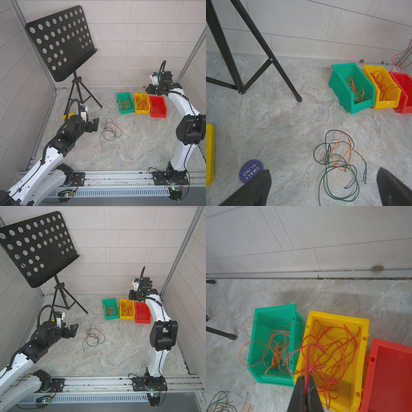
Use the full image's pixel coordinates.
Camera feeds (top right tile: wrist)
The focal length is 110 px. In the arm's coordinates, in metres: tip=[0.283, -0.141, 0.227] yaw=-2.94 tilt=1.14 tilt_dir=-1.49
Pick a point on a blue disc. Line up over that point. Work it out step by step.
Blue disc: at (251, 170)
Where the gripper would land: (299, 191)
Offset right in the picture ≈ -0.113 m
Offset up in the picture ≈ 0.036 m
Picture right, in the arm's axes = (cos(yaw), sin(yaw)) = (cos(-2.94), sin(-2.94)) = (-0.980, -0.200)
Picture up, in the arm's axes = (-sin(yaw), cos(yaw)) = (0.200, -0.980)
Move = offset right × picture right + offset up × picture up = -0.113 × (-0.980, -0.200) + 0.036 × (0.200, -0.980) = (0.118, -0.013) m
Goal = tip + move = (0.283, -0.141) + (0.118, -0.013) = (0.401, -0.154) m
Length of the move = √(0.118² + (-0.013)²) = 0.119 m
Lined up before the move (within 0.02 m)? 0.119 ≥ 0.02, so no
